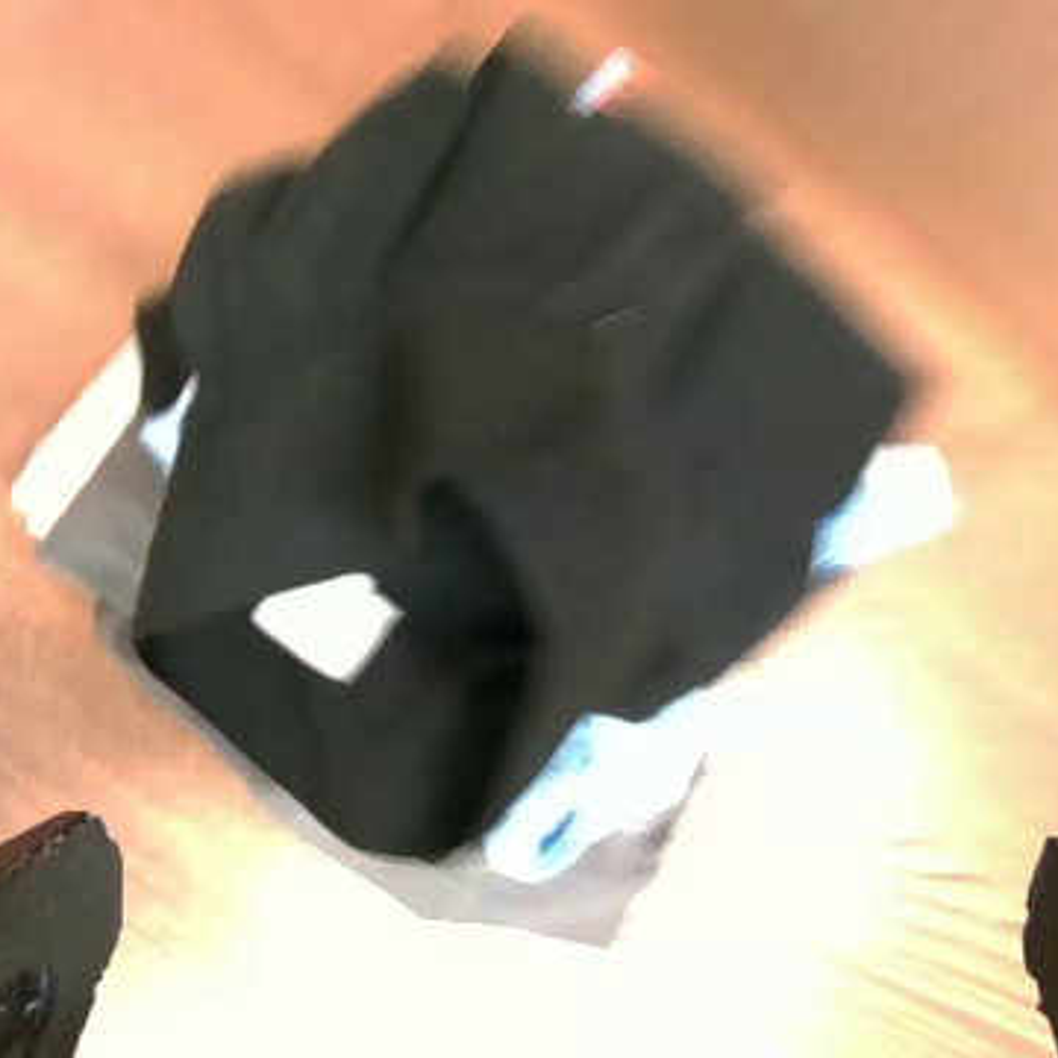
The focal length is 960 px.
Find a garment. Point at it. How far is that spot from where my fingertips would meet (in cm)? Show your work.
Where the fingertips would meet: at (570, 869), depth ≈ 9.5 cm
Garment: at (548, 409), depth ≈ 24.3 cm
Ahead = object depth − fingertip depth = 24.3 − 9.5 = 14.8 cm
Right of the fingertips ≈ -0.7 cm
Down from the fingertips ≈ -6.4 cm
Total distance = √(ahead² + right² + down²) = √(14.8² + (-0.7)² + (-6.4)²) = 16.1 cm
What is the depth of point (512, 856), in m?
0.315
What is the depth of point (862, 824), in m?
0.466
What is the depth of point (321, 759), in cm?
27.3
